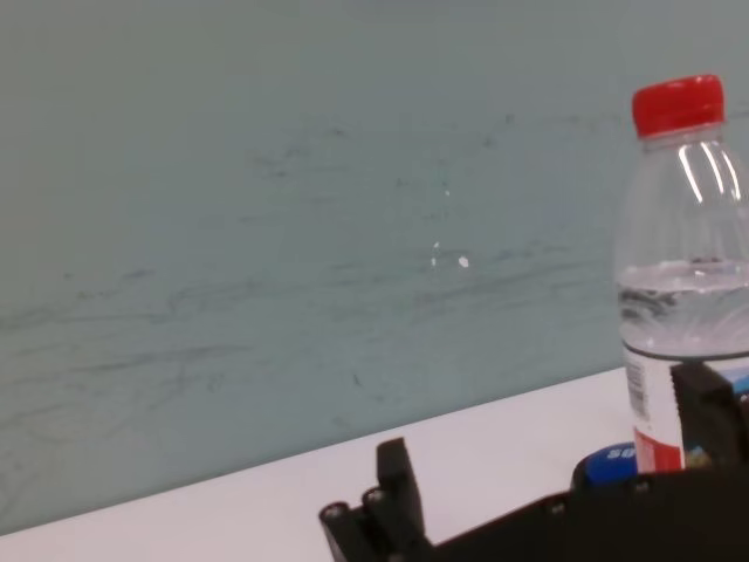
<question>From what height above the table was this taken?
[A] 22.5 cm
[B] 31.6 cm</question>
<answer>[A] 22.5 cm</answer>
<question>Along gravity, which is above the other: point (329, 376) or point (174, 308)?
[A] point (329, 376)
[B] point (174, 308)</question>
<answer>[B] point (174, 308)</answer>
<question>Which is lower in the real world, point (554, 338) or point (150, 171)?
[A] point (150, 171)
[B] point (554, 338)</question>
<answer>[B] point (554, 338)</answer>
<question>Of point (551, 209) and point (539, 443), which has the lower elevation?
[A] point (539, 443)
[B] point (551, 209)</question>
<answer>[A] point (539, 443)</answer>
